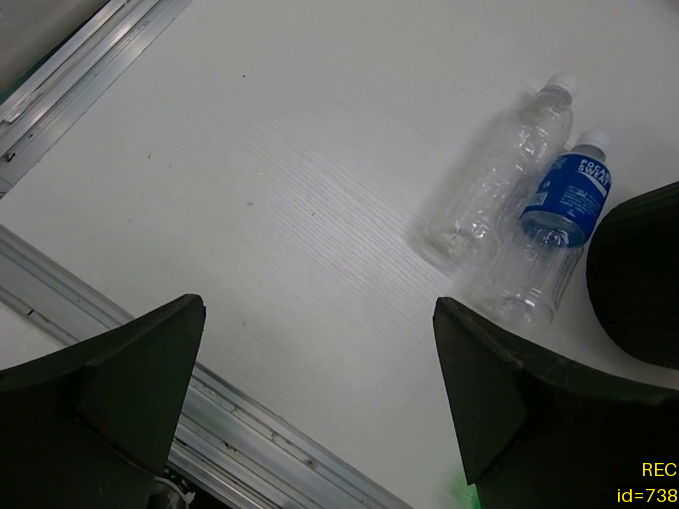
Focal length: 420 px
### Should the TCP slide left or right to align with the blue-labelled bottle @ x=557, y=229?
right

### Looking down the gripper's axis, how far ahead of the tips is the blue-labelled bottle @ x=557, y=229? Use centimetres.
18.1

